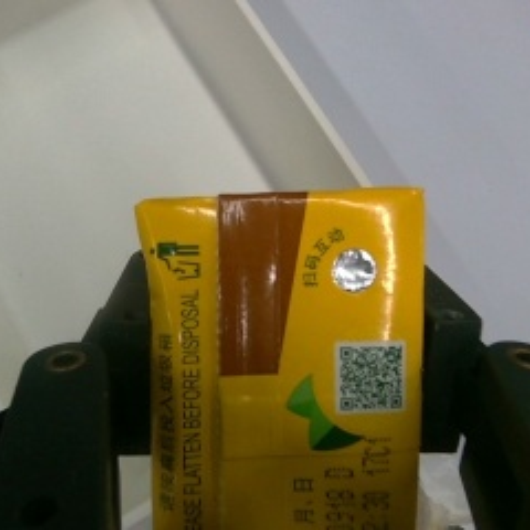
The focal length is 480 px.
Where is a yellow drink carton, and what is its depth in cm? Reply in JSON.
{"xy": [279, 332], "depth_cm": 7.4}
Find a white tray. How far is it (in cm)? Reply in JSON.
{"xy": [107, 142], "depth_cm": 29.5}
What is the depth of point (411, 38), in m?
0.31
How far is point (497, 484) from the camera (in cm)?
6.6
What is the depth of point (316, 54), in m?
0.31
